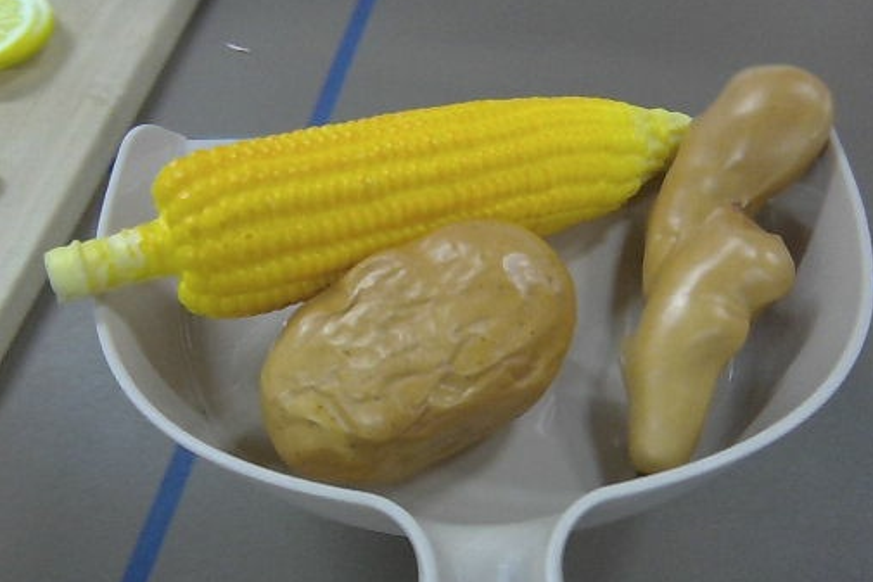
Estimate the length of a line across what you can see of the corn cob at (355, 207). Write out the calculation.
Physical span ≈ 17.8 cm
Endpoints: (45, 267), (677, 145)
Span in the image = √((677 - 45)² + (267 - 145)²) = 644 px
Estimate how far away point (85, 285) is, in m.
0.195
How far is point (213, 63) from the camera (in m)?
0.442
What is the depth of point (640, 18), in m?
0.443
